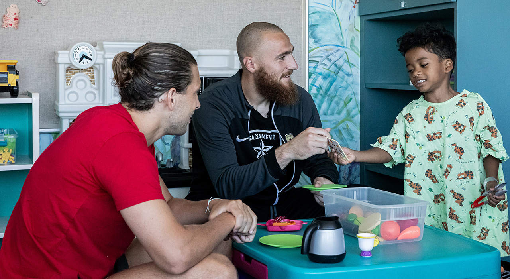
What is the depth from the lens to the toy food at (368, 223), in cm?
152.8
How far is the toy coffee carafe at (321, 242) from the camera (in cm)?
131.9
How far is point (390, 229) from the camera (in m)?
1.520
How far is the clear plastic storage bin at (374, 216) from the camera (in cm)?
154.7
